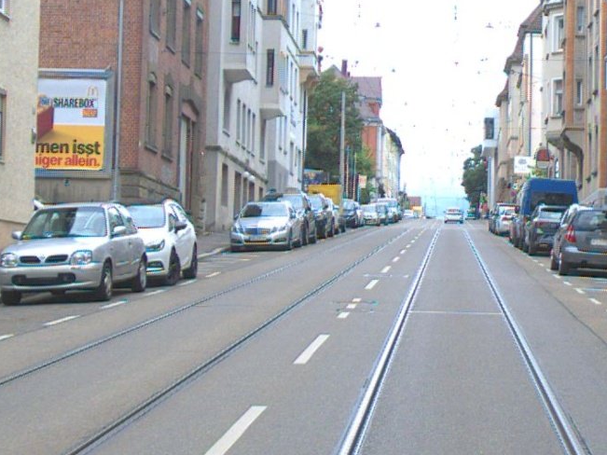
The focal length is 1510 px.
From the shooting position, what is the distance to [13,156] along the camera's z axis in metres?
31.5

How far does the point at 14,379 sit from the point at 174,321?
6035 mm

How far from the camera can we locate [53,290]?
22.3m

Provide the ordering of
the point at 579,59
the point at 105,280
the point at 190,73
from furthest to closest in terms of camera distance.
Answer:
the point at 579,59 → the point at 190,73 → the point at 105,280

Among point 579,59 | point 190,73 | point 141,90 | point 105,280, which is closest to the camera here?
point 105,280

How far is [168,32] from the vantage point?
47754mm

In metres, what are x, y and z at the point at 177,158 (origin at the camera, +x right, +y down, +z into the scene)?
(-4.05, -2.13, 49.89)

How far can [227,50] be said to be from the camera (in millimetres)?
59979

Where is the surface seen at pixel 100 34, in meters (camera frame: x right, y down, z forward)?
(-5.82, -5.34, 44.30)

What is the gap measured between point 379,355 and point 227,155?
4612 cm

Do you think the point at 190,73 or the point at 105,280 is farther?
the point at 190,73

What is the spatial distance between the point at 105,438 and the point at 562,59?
7050 centimetres

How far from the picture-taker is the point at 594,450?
9508 mm

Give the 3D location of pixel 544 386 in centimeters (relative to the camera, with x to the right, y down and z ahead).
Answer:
(208, 132, 1297)

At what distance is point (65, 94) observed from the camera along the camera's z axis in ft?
145

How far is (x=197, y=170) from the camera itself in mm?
54257

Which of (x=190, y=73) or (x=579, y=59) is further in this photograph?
(x=579, y=59)

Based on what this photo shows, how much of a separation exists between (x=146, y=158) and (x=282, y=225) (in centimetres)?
443

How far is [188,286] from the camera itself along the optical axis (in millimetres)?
26619

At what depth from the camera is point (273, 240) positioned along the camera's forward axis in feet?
150

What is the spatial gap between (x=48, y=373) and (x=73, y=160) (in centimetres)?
3093

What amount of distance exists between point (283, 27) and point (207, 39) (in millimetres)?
13510
